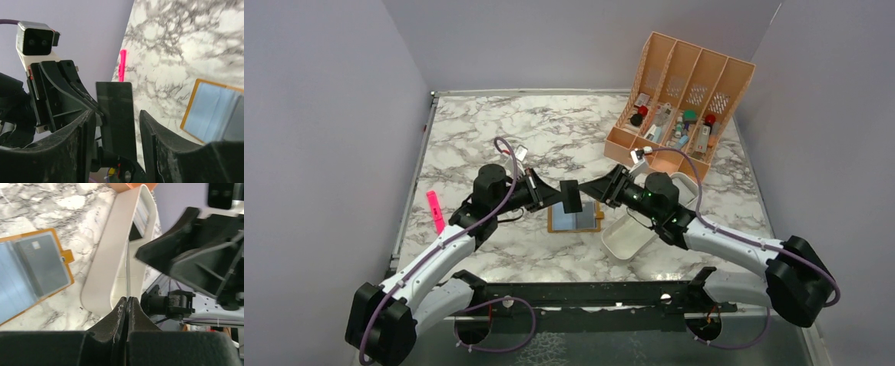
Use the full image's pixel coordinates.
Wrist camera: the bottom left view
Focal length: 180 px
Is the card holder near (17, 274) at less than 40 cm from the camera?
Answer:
Yep
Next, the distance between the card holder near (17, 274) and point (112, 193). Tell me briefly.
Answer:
About 31.7 cm.
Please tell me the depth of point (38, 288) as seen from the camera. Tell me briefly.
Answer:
Point (38, 288) sits about 27.4 cm away.
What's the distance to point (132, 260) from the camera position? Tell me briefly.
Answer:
45.4 cm.
